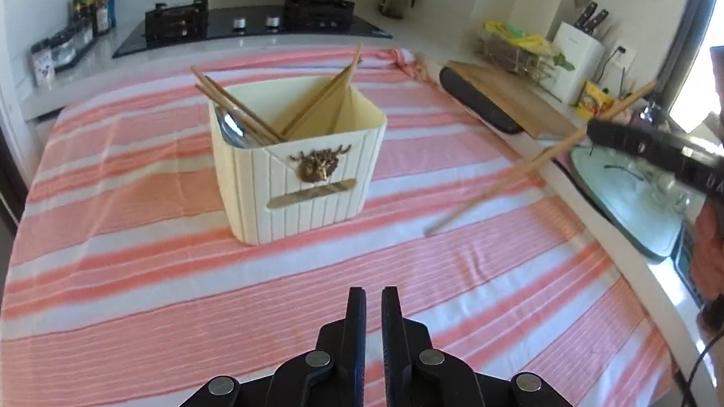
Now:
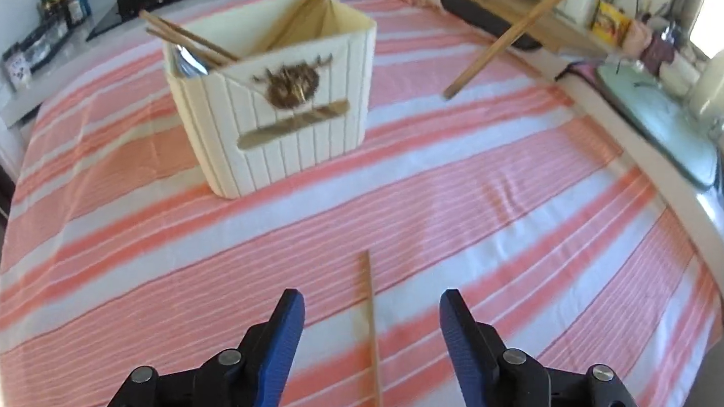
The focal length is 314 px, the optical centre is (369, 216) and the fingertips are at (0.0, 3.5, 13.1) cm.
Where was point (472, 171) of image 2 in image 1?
[449, 243]
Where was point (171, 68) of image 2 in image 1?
[218, 131]
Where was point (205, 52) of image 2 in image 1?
[242, 117]
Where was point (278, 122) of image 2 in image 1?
[301, 192]
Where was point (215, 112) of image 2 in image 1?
[255, 179]
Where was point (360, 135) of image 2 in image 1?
[360, 205]
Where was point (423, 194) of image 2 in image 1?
[406, 259]
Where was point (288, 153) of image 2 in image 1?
[303, 214]
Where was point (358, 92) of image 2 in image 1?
[365, 173]
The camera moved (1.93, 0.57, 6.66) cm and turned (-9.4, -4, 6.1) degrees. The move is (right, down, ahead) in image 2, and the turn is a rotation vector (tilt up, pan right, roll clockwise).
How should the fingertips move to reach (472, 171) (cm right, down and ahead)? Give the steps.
Match in image 1: (449, 243)
Lens distortion: too large to triangulate
Depth ≈ 29.8 cm
Right of the camera ≈ 10.2 cm
Down from the camera ≈ -4.5 cm
Offset = (right, down, depth) − fingertips = (10.2, -4.5, 29.8) − (0.0, 3.5, 13.1) = (10.2, -8.0, 16.7) cm
Would the fingertips close on that exact spot? no
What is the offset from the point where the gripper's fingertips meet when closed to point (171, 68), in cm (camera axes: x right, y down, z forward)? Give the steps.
Match in image 1: (218, 131)
Lens distortion: too large to triangulate
Depth ≈ 17.8 cm
Right of the camera ≈ -14.6 cm
Down from the camera ≈ -11.0 cm
Offset = (right, down, depth) − fingertips = (-14.6, -11.0, 17.8) − (0.0, 3.5, 13.1) = (-14.6, -14.5, 4.7) cm
Would the fingertips close on that exact spot? no
